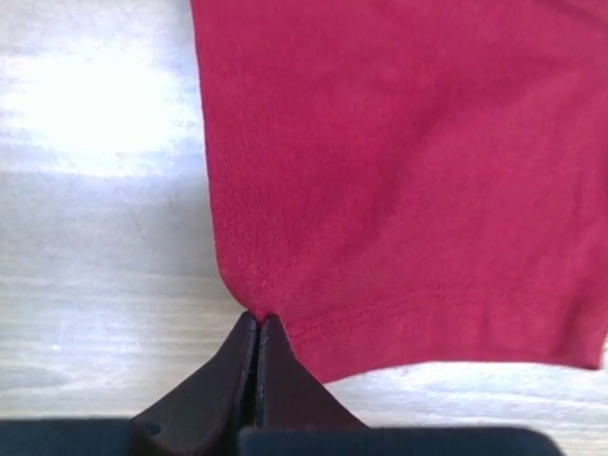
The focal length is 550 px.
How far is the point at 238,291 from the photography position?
21.2 centimetres

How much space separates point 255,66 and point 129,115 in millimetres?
51

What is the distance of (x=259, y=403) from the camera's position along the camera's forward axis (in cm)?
8.6

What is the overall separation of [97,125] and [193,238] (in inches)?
2.17

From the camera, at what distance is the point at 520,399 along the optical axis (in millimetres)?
236

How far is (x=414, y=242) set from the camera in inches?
8.71

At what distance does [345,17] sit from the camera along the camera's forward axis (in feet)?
0.691

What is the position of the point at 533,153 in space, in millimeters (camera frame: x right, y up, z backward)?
(92, 30, -224)

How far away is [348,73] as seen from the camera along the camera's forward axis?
0.214 meters

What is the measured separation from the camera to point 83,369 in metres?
0.211

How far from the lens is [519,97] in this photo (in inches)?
8.64

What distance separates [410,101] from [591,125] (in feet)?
0.249

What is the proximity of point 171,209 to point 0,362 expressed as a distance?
0.298ft

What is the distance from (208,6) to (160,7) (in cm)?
1.8

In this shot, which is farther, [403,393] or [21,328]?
[403,393]

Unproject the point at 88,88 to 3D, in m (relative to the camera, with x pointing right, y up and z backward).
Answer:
(-0.080, 0.051, -0.201)

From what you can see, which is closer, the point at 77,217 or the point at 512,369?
the point at 77,217

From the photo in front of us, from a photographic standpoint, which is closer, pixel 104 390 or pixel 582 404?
pixel 104 390

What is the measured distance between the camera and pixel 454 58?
0.217 meters

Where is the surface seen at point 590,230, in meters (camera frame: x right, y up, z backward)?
(0.119, -0.001, -0.231)

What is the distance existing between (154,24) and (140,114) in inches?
1.29
